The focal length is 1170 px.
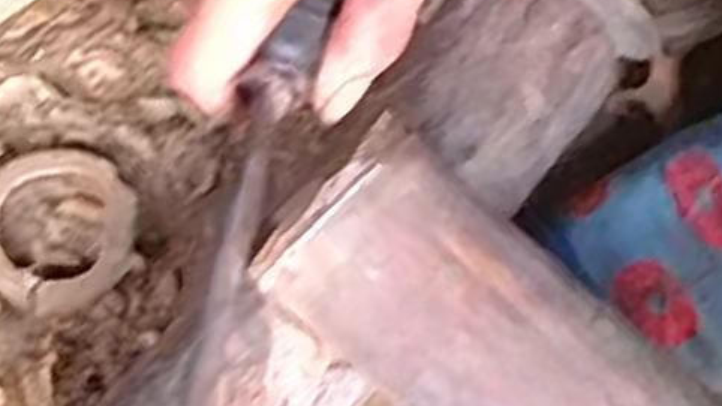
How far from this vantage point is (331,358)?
402 millimetres

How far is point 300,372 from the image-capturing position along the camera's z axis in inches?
15.62

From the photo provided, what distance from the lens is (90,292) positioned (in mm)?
453

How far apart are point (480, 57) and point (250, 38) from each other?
0.457 ft

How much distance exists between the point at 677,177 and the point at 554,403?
0.475 ft

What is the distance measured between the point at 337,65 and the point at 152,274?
0.159 meters

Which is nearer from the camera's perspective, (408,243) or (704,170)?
(408,243)

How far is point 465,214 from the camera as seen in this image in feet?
1.187

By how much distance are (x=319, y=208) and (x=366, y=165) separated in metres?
0.019

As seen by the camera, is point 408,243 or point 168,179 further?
point 168,179

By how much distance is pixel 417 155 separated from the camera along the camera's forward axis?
36.6 centimetres

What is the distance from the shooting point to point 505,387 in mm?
351

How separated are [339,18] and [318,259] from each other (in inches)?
2.85

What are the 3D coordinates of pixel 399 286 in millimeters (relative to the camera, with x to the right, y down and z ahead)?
(11, 25, 352)

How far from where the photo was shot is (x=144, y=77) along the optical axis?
49.3 cm

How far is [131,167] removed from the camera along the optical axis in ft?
1.569

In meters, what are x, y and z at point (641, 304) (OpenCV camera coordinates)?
(0.105, 0.039, 0.455)

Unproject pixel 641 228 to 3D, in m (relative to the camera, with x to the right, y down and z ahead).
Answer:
(0.106, 0.010, 0.459)

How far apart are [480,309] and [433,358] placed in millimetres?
21

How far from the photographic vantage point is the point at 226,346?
15.26 inches
